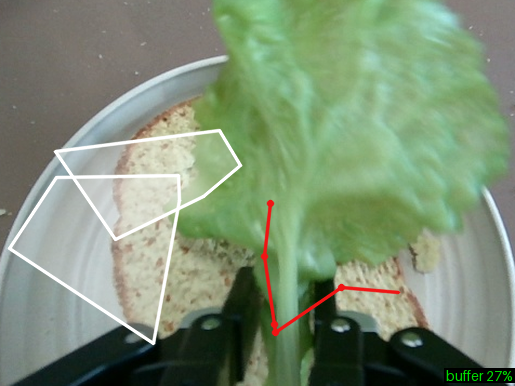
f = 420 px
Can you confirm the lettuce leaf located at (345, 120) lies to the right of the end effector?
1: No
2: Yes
2
